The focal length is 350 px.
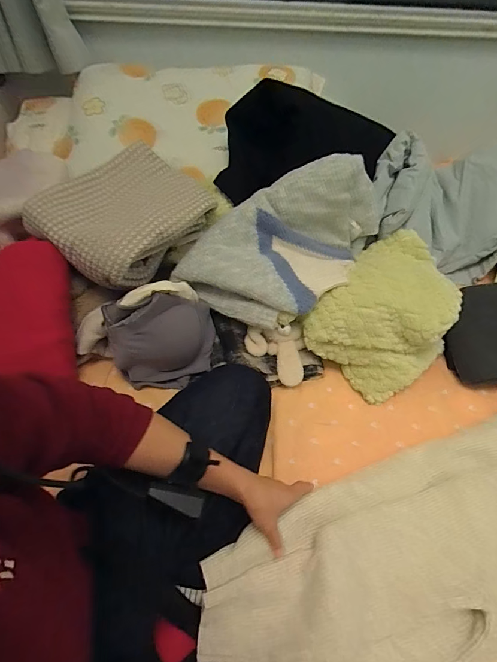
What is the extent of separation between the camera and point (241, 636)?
17.27 inches

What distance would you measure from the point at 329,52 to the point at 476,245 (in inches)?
28.07

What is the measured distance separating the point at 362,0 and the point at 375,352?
3.519 ft

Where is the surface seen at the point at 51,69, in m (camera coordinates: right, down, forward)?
(-0.512, -0.679, 0.904)

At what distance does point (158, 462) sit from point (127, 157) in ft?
2.050

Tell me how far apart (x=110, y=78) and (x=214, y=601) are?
1.115 metres

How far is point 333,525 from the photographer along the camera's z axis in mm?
485

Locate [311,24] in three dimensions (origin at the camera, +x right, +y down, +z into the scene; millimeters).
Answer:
(173, -849, 966)

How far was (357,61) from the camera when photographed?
105.7cm

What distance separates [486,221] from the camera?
0.821 meters

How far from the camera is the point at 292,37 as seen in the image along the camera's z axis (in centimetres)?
97.6

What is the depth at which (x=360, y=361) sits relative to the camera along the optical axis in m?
0.667

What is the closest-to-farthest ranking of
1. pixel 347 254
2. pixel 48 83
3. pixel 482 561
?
pixel 482 561, pixel 347 254, pixel 48 83

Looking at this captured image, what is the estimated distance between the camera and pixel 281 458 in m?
0.600

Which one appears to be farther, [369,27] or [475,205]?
[369,27]

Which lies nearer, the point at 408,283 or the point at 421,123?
the point at 408,283

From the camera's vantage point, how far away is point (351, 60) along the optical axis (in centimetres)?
105.0

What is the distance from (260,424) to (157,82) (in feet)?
2.826

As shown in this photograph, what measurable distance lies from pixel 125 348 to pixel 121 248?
17.3 centimetres

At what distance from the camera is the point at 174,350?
650mm

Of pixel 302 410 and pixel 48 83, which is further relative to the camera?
pixel 48 83

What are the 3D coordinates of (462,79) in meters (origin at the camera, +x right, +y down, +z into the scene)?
(0.658, -0.774, 1.071)

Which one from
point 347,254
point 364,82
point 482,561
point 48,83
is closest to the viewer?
point 482,561
